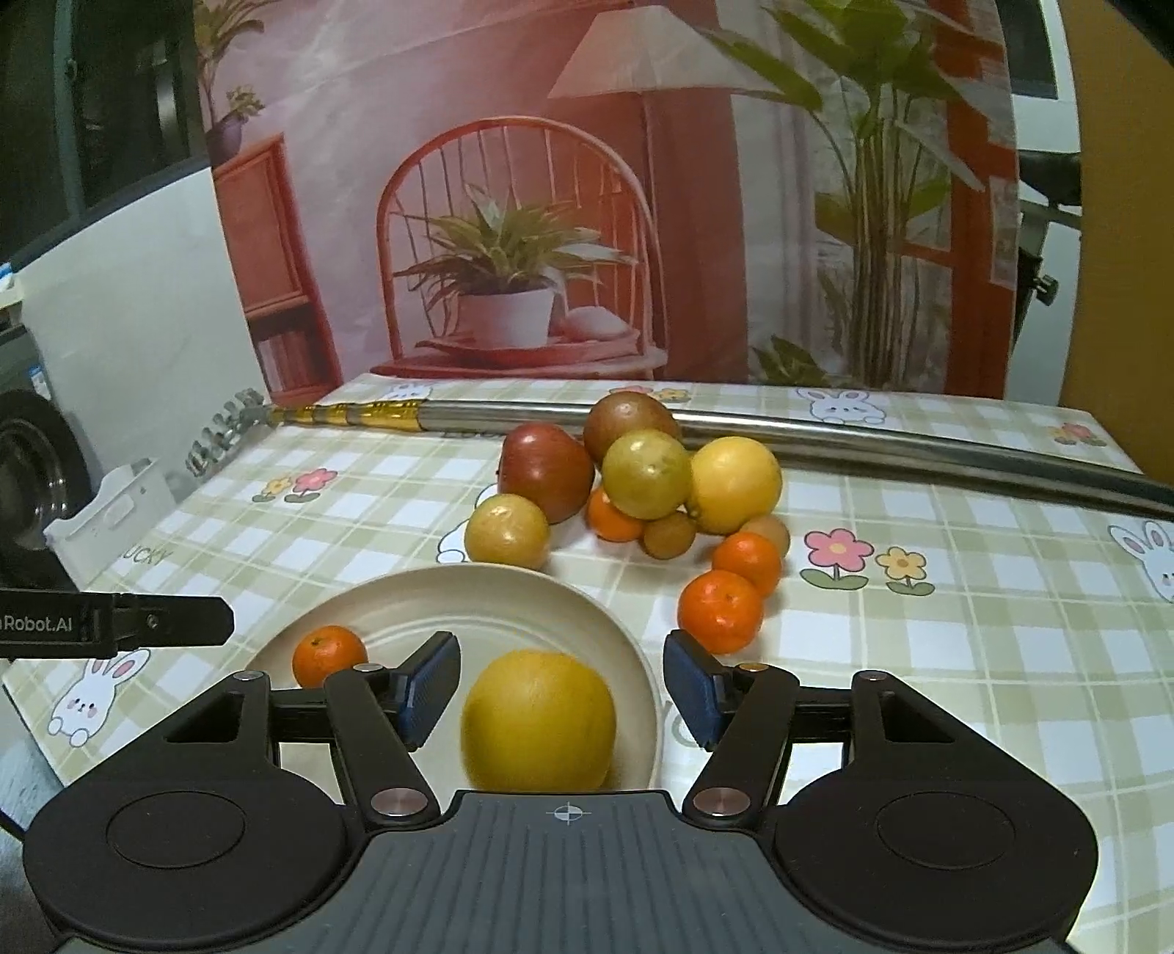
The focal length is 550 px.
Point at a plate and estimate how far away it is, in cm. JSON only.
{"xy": [499, 610], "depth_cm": 26.7}
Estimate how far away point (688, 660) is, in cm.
11.8
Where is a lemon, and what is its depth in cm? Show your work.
Pixel: (735, 472)
Endpoints: (709, 443), (750, 519)
Size in the image = √((750 − 709)² + (519 − 443)²) = 86 px
Real size ≈ 4.8 cm
Depth = focal length × real size / size in the image = 550 × 4.8 / 86 = 30.7 cm
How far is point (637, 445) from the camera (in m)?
0.28
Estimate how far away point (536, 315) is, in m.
0.73
